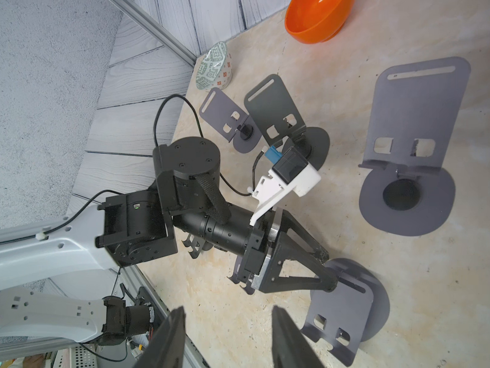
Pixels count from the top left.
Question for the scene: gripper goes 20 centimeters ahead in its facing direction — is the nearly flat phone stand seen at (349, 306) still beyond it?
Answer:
no
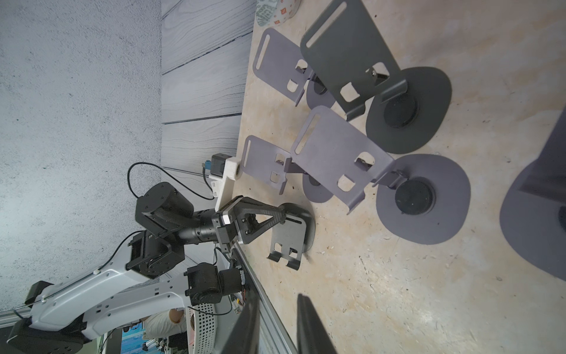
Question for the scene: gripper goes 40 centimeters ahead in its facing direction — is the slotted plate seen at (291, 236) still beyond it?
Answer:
no
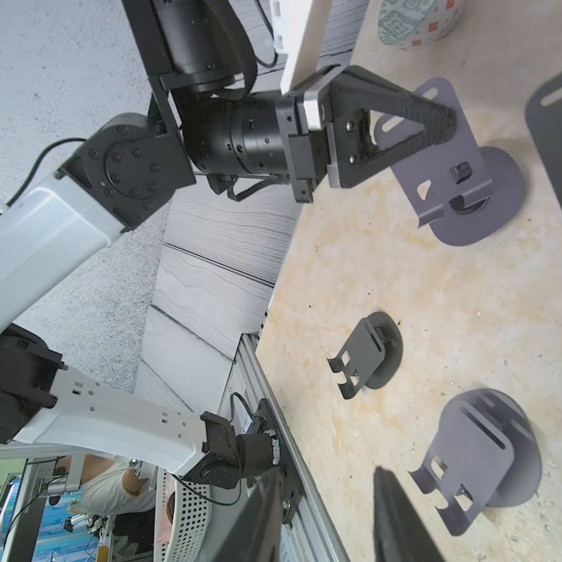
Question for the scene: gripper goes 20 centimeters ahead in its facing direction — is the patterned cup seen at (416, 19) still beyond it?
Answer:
yes
